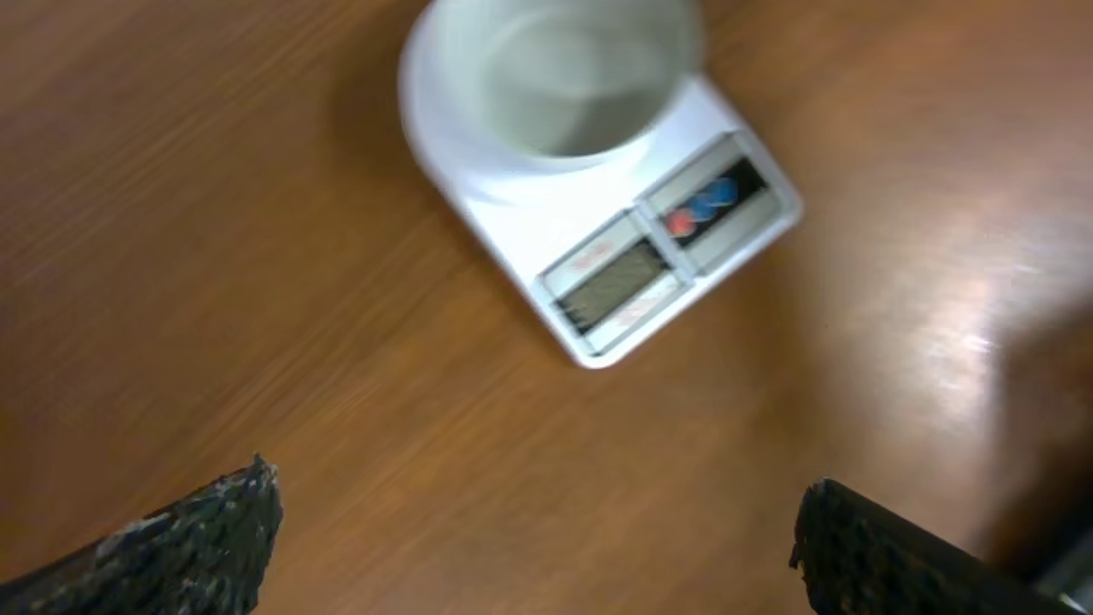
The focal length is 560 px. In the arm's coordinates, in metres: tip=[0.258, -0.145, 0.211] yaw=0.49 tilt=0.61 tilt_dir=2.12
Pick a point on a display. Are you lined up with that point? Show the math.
Display: at (602, 296)
Going straight down, the gripper lands at: (562, 429)
Offset right in the picture ≈ 0.022 m
Offset up in the picture ≈ 0.072 m
Picture right, in the arm's axes = (cos(yaw), sin(yaw)) = (cos(0.49), sin(0.49)) = (0.882, 0.471)
Picture up, in the arm's axes = (-sin(yaw), cos(yaw)) = (-0.471, 0.882)
Move = offset right × picture right + offset up × picture up = 0.022 × (0.882, 0.471) + 0.072 × (-0.471, 0.882) = (-0.015, 0.074) m
Goal = tip + move = (0.258, -0.145) + (-0.015, 0.074) = (0.243, -0.071) m
Length of the move = √((-0.015)² + 0.074²) = 0.076 m
Lined up (within 0.02 m)? 0.076 ≥ 0.02, so no
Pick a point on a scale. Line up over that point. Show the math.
Scale: at (617, 238)
Going straight down, the gripper lands at: (562, 429)
Offset right in the picture ≈ 0.031 m
Offset up in the picture ≈ 0.105 m
Picture right, in the arm's axes = (cos(yaw), sin(yaw)) = (cos(0.49), sin(0.49)) = (0.882, 0.471)
Picture up, in the arm's axes = (-sin(yaw), cos(yaw)) = (-0.471, 0.882)
Move = offset right × picture right + offset up × picture up = 0.031 × (0.882, 0.471) + 0.105 × (-0.471, 0.882) = (-0.022, 0.107) m
Goal = tip + move = (0.258, -0.145) + (-0.022, 0.107) = (0.236, -0.038) m
Length of the move = √((-0.022)² + 0.107²) = 0.109 m
Already lined up (within 0.02 m)? 0.109 ≥ 0.02, so no
